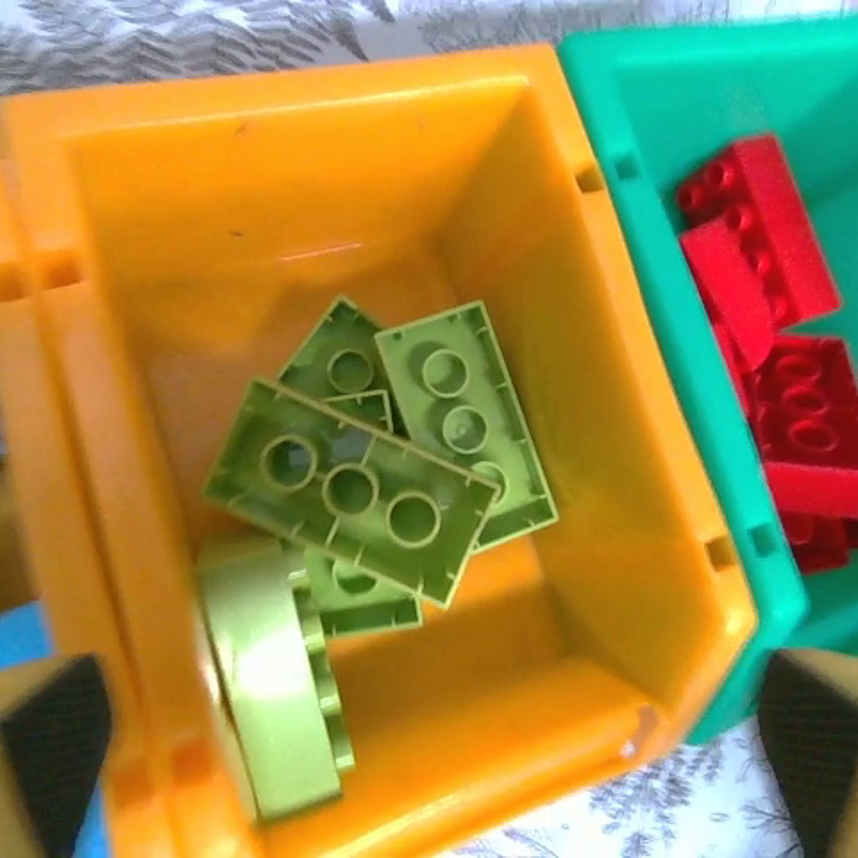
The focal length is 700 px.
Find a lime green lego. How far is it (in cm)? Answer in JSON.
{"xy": [261, 624], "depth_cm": 15.3}
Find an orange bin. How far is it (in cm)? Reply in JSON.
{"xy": [202, 213], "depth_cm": 16.5}
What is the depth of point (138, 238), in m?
0.17
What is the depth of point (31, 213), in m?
0.12
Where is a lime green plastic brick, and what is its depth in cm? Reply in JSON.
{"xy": [444, 365], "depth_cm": 19.2}
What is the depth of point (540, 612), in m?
0.22
